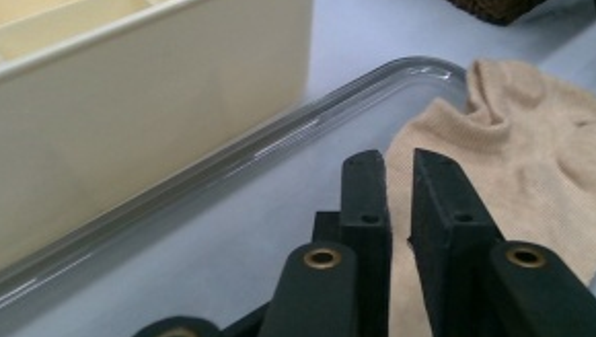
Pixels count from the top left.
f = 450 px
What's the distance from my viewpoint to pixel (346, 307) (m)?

0.060m

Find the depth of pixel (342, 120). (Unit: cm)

20.7cm

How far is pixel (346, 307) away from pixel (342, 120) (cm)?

15.3cm

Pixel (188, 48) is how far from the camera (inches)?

5.9in

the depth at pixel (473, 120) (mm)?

186mm

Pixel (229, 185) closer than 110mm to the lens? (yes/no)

no

